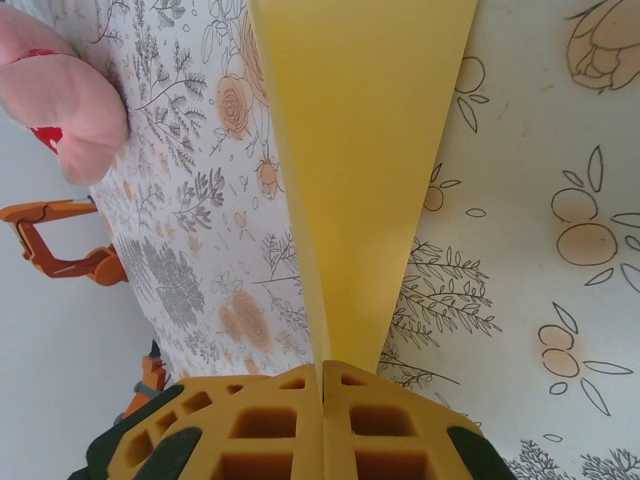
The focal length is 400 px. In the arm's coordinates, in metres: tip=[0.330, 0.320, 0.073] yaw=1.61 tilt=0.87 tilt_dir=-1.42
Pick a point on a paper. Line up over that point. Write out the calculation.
Paper: pixel (359, 150)
Going straight down, the gripper lands at: (462, 284)
Gap right in the image ≈ -0.041 m
Gap up in the image ≈ 0.036 m
Image right, in the arm's axes = (cos(yaw), sin(yaw)) = (cos(1.61), sin(1.61)) = (-0.039, 0.999)
Image up, in the arm's axes = (-sin(yaw), cos(yaw)) = (-0.999, -0.039)
Move = gap right × image right + gap up × image up = -0.041 × (-0.039, 0.999) + 0.036 × (-0.999, -0.039) = (-0.034, -0.042) m
Goal = tip + move = (0.330, 0.320) + (-0.034, -0.042) = (0.296, 0.278) m
Length of the move = √((-0.034)² + (-0.042)²) = 0.054 m
Lined up to begin with (within 0.02 m)? 0.054 ≥ 0.02, so no
